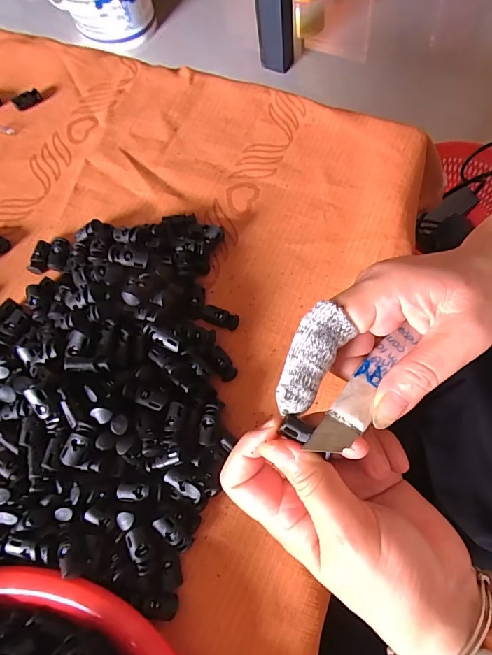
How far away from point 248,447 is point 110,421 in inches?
4.34

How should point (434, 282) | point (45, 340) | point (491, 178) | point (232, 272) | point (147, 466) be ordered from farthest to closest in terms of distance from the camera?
point (491, 178), point (232, 272), point (45, 340), point (147, 466), point (434, 282)

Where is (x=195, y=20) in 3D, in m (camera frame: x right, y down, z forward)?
(-0.135, -0.969, 1.423)

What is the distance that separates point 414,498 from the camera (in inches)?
7.38

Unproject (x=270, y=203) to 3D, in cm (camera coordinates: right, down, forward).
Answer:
(2.7, -10.7, 36.4)

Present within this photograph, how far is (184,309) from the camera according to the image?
30.0cm

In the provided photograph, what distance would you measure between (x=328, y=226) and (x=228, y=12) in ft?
4.884

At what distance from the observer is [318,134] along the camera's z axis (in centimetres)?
39.4

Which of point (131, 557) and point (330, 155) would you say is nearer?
point (131, 557)

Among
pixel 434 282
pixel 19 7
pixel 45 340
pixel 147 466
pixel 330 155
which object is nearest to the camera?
pixel 434 282

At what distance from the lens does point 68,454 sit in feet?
0.816

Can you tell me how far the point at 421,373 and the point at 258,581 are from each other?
0.169m

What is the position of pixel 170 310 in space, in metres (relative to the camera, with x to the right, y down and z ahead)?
(-0.049, -0.009, 0.296)

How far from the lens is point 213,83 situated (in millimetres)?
435

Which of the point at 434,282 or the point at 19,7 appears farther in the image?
the point at 19,7

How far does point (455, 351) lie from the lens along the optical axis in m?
0.160

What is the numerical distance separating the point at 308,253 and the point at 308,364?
18.1cm

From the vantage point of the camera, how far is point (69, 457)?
0.248 metres

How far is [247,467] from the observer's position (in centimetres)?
18.2

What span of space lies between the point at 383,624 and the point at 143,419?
17.8 centimetres

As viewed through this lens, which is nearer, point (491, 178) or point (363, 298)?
point (363, 298)

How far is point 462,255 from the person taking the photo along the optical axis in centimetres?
18.3

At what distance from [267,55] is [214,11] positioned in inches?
14.70
